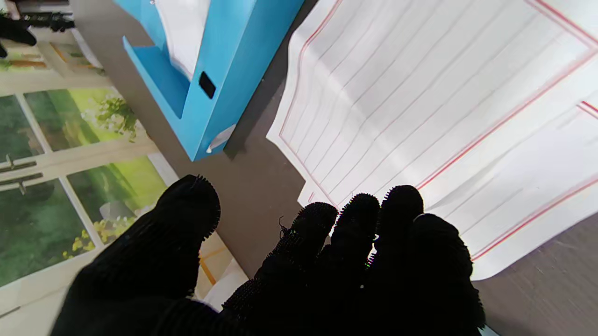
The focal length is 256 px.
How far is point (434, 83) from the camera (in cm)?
18.2
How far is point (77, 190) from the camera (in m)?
0.52
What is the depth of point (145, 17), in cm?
43.9
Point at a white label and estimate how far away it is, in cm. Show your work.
Pixel: (220, 138)
Opposite edges: (208, 152), (236, 124)
Span in the image = sqrt((236 - 208)^2 + (152 - 124)^2) = 40 px
Actual span ≈ 6.0 cm
Depth = focal length * actual span / span in the image = 256 * 6.0 / 40 = 38.4 cm
